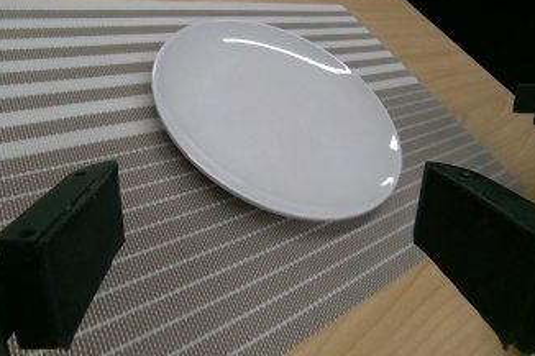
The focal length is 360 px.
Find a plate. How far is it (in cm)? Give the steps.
Location: (276, 117)
Endpoints: (156, 55), (394, 184)
Size in pixels = √((394 - 156)² + (184 - 55)²) = 271 px
True size ≈ 19.4 cm
Distance = focal length · true size / size in pixels = 360 · 19.4 / 271 = 25.8 cm
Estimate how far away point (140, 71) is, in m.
0.267
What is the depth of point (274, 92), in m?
0.298
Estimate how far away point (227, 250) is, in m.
0.202
